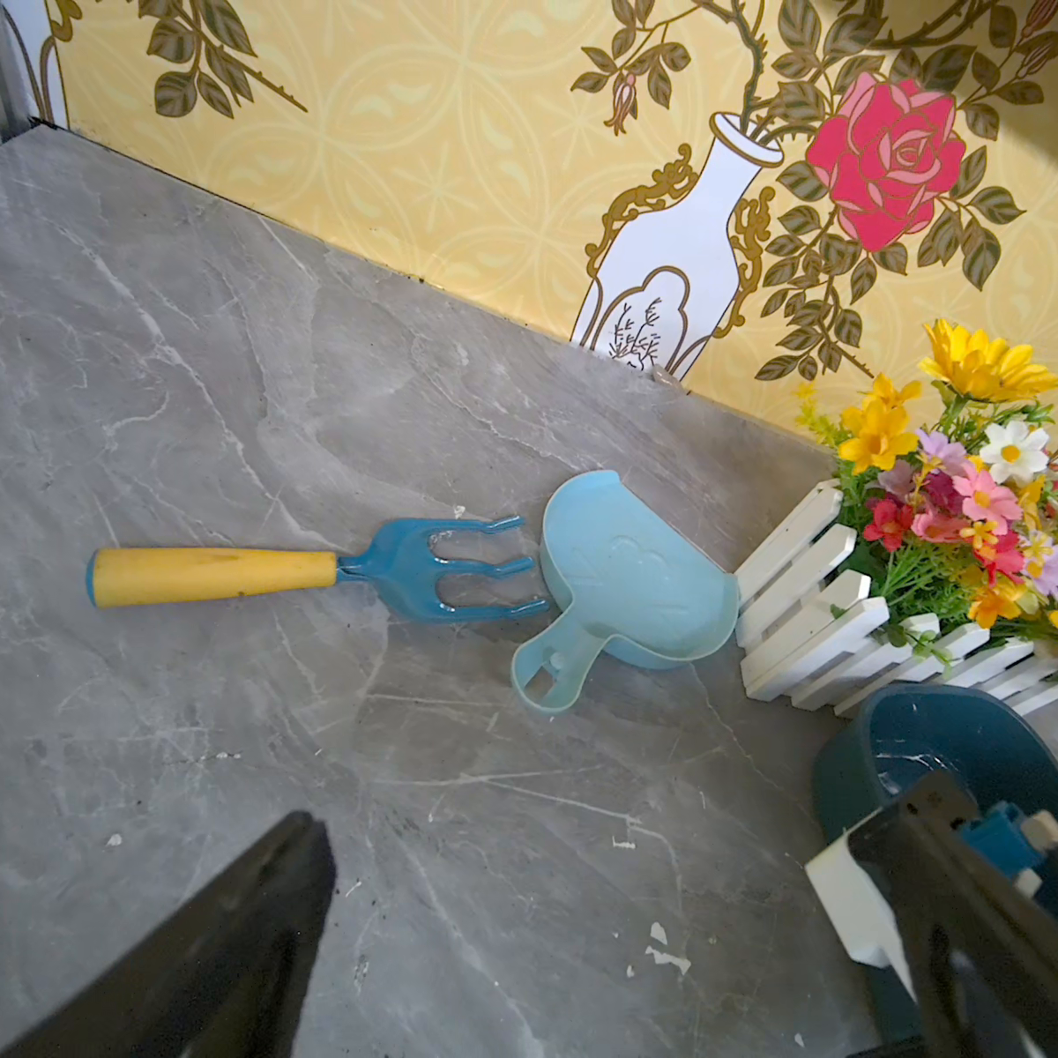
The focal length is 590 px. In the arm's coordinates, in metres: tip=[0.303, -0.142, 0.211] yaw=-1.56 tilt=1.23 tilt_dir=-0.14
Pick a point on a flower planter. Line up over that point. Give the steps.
Flower planter: pixel (816, 659)
Where the gripper would land: (401, 989)
Error right in the image ≈ 0.199 m
Error up in the image ≈ 0.146 m
Image right, in the arm's axes = (cos(yaw), sin(yaw)) = (cos(-1.56), sin(-1.56)) = (0.011, -1.000)
Image up, in the arm's axes = (-sin(yaw), cos(yaw)) = (1.000, 0.011)
Move = error right · image right + error up · image up = 0.199 · (0.011, -1.000) + 0.146 · (1.000, 0.011) = (0.148, -0.197) m
Target = tip + move = (0.303, -0.142) + (0.148, -0.197) = (0.451, -0.339) m
Length of the move = √(0.148² + (-0.197)²) = 0.246 m
Lined up before moving (within 0.02 m)? 0.246 ≥ 0.02, so no
